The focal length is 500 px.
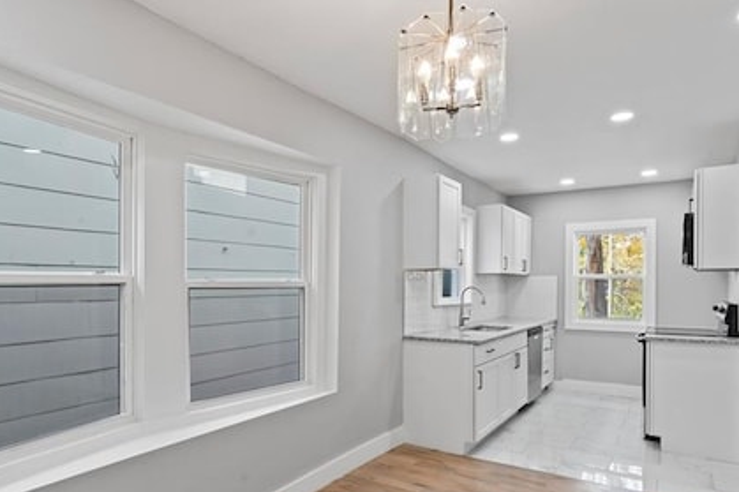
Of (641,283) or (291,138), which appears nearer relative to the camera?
(291,138)

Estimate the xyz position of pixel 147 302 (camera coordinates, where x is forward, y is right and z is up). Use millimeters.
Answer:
(2416, -1086, -281)

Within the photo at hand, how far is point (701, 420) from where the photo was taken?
152 inches

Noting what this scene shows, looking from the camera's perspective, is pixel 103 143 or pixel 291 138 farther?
pixel 291 138

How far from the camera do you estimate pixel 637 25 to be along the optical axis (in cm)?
252

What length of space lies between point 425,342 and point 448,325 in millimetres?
1108

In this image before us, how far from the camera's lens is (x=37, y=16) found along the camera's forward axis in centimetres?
192

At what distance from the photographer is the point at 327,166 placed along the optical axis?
3.57 m

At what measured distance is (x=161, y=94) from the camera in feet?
7.70

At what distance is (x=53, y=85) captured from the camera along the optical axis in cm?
210

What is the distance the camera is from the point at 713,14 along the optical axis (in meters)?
2.43

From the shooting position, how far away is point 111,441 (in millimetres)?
2218

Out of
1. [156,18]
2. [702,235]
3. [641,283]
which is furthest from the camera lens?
[641,283]

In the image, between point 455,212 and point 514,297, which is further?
point 514,297

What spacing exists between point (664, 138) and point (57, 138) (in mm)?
4418

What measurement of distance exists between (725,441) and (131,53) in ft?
15.2

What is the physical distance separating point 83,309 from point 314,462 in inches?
69.2

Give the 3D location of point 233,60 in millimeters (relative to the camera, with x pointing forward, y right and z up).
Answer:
(2769, -728, 974)

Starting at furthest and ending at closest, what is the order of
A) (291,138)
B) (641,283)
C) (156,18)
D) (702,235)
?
(641,283), (702,235), (291,138), (156,18)

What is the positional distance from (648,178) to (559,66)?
12.1 feet

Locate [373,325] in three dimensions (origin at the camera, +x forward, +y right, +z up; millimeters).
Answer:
(3878, 22, -629)

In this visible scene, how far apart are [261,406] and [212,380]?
1.26ft

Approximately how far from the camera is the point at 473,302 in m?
5.82
